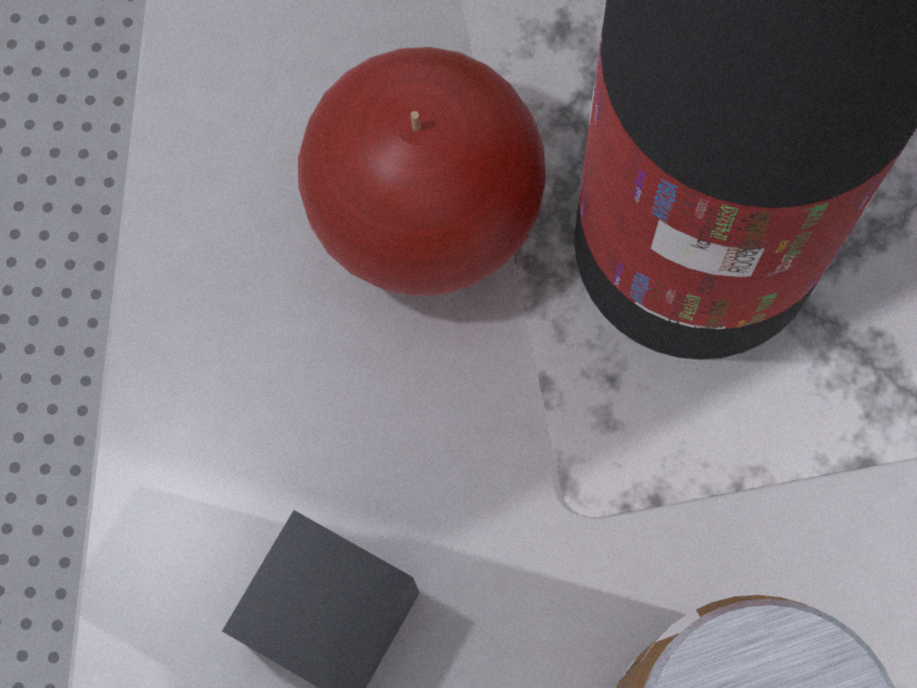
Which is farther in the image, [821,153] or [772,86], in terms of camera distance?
[821,153]

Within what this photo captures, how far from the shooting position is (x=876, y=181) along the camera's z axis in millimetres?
427

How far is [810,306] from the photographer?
57.0cm

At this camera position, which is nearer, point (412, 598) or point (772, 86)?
point (772, 86)

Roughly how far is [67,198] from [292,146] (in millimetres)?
723

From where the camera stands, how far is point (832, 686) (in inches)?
16.83

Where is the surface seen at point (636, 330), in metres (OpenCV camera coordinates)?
(0.061, -0.005, 0.555)

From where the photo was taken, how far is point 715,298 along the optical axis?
495mm

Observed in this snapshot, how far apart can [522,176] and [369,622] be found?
0.150m

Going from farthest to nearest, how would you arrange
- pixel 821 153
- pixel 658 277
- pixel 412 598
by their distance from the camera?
pixel 412 598 → pixel 658 277 → pixel 821 153

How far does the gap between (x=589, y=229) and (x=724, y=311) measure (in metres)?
0.051

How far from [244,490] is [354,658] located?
0.285ft

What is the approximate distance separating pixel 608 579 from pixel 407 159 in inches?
6.28

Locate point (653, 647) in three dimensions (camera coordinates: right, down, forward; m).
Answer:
(0.055, 0.085, 0.450)

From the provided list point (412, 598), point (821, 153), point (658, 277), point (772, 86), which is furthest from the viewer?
point (412, 598)

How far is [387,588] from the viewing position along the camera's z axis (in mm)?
505

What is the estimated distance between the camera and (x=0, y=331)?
1.243 m

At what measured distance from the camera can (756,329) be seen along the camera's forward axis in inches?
21.10

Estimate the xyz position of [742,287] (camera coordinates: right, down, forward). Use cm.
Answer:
(8.5, -1.7, 48.2)

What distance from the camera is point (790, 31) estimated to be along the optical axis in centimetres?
33.3

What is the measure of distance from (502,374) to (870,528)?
0.450 ft

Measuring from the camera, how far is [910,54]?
33.9 cm
